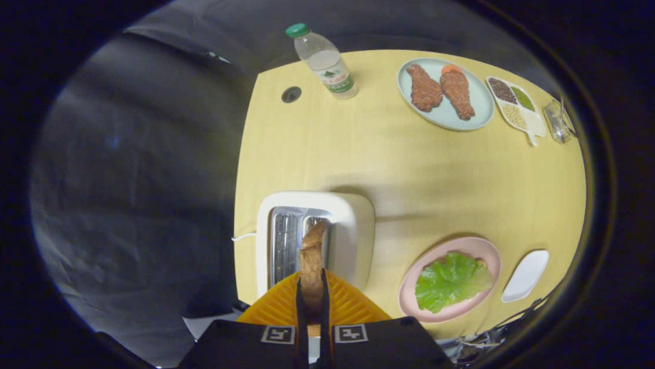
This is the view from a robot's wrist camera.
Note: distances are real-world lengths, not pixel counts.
Find the distance between the spot at pixel [435, 261] and the spot at pixel [406, 274].
approx 2.3 inches
Is the spot at pixel [406, 274] nearer to the point the photo was taken from than the spot at pixel [164, 170]?
Yep
Looking at this photo, what's the depth of the spot at pixel [199, 176]?
About 23.9 inches.
Find the distance between the spot at pixel [435, 261] and the camera.
Roughly 10.7 inches from the viewpoint.
Let me know the depth of the spot at pixel [344, 315].
It's about 3.0 inches away.
What is the distance between the spot at pixel [164, 170] and the spot at pixel [397, 140], measured point to point?
The distance is about 27.2 inches.
